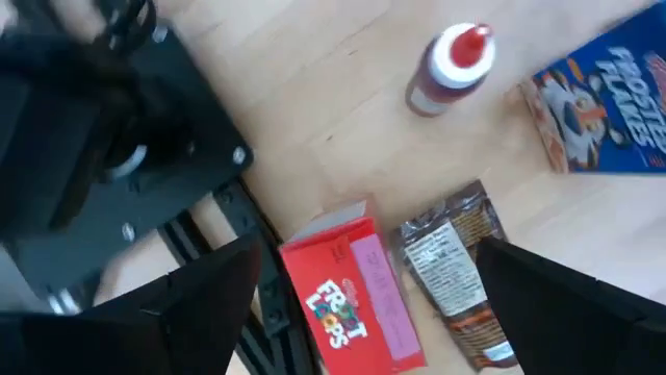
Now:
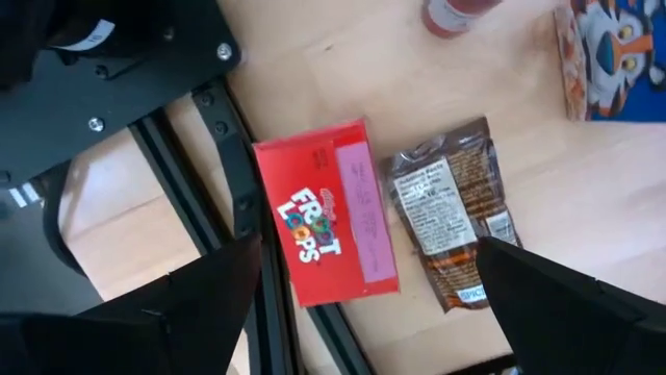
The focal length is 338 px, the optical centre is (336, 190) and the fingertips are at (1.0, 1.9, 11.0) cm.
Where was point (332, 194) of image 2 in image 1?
[353, 283]
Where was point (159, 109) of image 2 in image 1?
[184, 211]
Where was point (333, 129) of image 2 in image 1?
[346, 226]
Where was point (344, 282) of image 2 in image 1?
[374, 363]
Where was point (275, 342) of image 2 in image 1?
out of view
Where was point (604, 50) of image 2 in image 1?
[568, 116]
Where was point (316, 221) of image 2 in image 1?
[341, 308]
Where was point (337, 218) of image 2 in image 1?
[360, 304]
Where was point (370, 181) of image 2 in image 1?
[385, 267]
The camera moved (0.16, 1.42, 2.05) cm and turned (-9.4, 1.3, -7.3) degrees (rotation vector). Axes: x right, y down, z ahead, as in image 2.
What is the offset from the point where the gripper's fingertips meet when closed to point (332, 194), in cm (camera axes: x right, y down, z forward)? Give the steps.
In image 1: (353, 283)
Lens distortion: small
Corrected for the turn = (353, 283) rotated by (9.4, -1.3, 7.3) degrees = (337, 226)
Disparity in y = 226 - 194 = 32 px
Pixels from centre = 226 - 190 = 36 px
Depth = (focal length * move down - pixels from centre * move ahead) / disparity = (338 * 1.42 - 36 * 2.05) / 32 = (479.96 - 73.8) / 32 = 406.16 / 32 = 12.7 cm
Right of the camera = (x - centre x) * depth / focal length = (332 - 336) * 12.7 / 338 = -0.2 cm
Down from the camera = (y - centre y) * depth / focal length = (194 - 190) * 12.7 / 338 = 0.2 cm
From the fingertips = (right, down, depth) - fingertips = (-0.2, 0.2, 12.7) - (1.0, 1.9, 11.0) = (-1.2, -1.7, 1.7) cm
If I closed now, would that point be between the fingertips? no
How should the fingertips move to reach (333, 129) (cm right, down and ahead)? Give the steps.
In image 1: (346, 226)
Lens distortion: small
Corrected for the turn = (346, 226) rotated by (9.4, -1.3, 7.3) degrees = (337, 171)
Disparity in y = 171 - 129 = 42 px
Pixels from centre = 171 - 190 = -19 px
Depth = (focal length * move down - pixels from centre * move ahead) / disparity = (338 * 1.42 - (-19) * 2.05) / 42 = (479.96 - (-38.95)) / 42 = 518.91 / 42 = 12.4 cm
Right of the camera = (x - centre x) * depth / focal length = (333 - 336) * 12.4 / 338 = -0.1 cm
Down from the camera = (y - centre y) * depth / focal length = (129 - 190) * 12.4 / 338 = -2.2 cm
From the fingertips = (right, down, depth) - fingertips = (-0.1, -2.2, 12.4) - (1.0, 1.9, 11.0) = (-1.1, -4.1, 1.4) cm
If I closed now, would that point be between the fingertips? no
